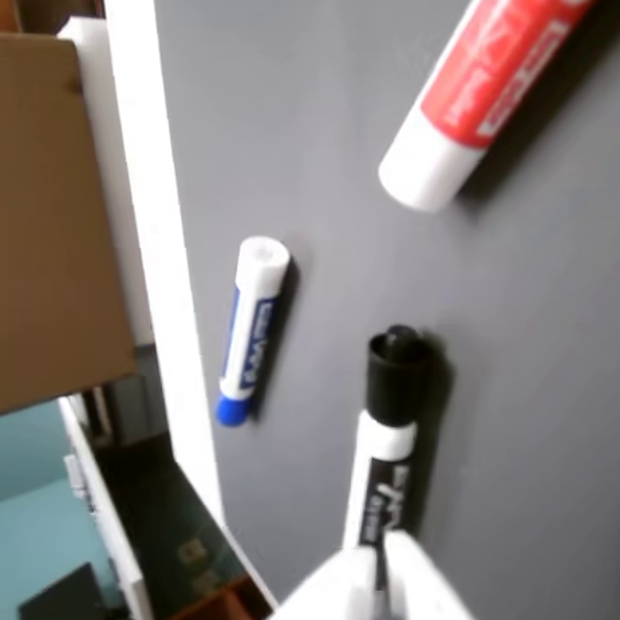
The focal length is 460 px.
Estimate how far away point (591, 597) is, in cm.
12.0
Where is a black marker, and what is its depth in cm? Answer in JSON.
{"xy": [384, 447], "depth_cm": 15.1}
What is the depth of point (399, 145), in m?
0.112
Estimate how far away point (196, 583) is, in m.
2.810
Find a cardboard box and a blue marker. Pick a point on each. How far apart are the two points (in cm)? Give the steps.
Cardboard box: at (15, 218), depth ≈ 54.3 cm
Blue marker: at (249, 332), depth ≈ 21.9 cm
Difference in the image plane ≈ 36.3 cm
Depth difference = 54.3 - 21.9 = 32.4 cm
Distance = sqrt(difference in the image plane^2 + depth difference^2) = sqrt(36.3^2 + 32.4^2) = 48.7 cm
